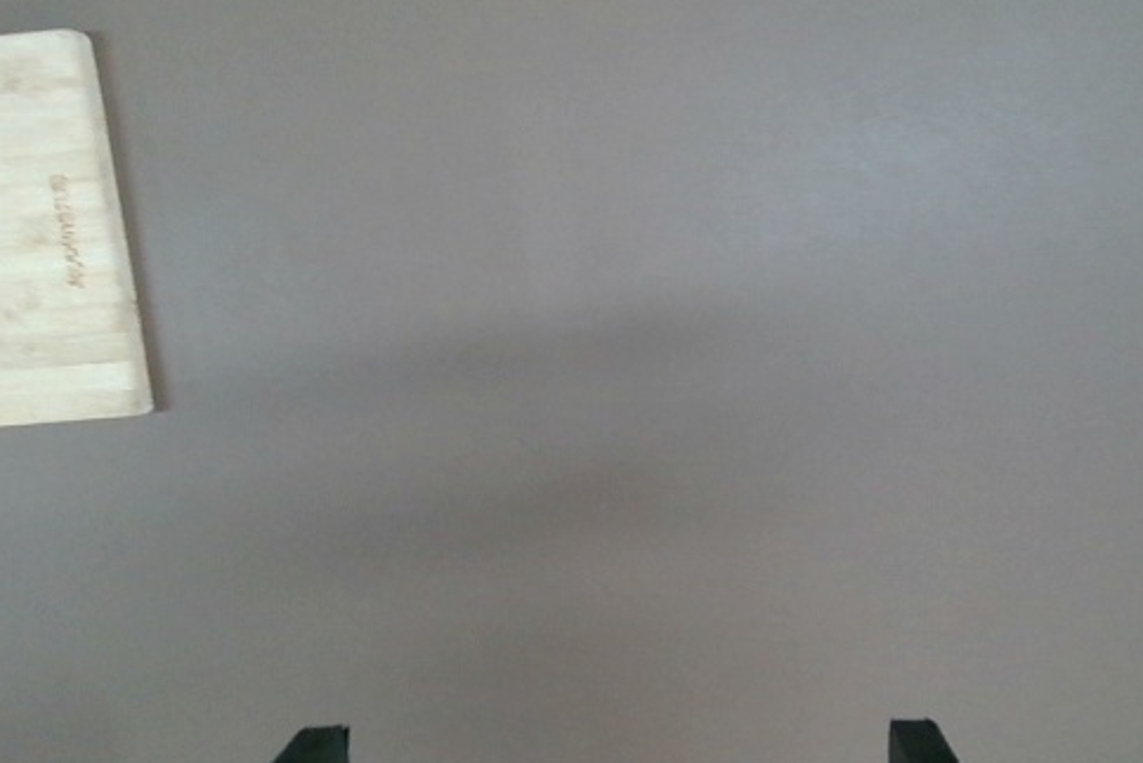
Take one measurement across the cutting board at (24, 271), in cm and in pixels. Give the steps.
Physical size ≈ 23.6 cm
Edge pixels: (5, 35), (36, 421)
Size in the image = √((36 - 5)² + (421 - 35)²) = 387 px
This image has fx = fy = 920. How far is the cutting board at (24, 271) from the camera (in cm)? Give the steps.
Distance from the camera = focal length × physical size / size in the image = 920 × 23.6 / 387 = 56.1 cm
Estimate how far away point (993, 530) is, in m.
0.575
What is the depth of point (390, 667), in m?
0.613
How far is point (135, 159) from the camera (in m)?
0.565
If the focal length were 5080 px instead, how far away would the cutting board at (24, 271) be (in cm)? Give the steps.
Distance from the camera = focal length × physical size / size in the image = 5080 × 23.6 / 387 = 309.8 cm
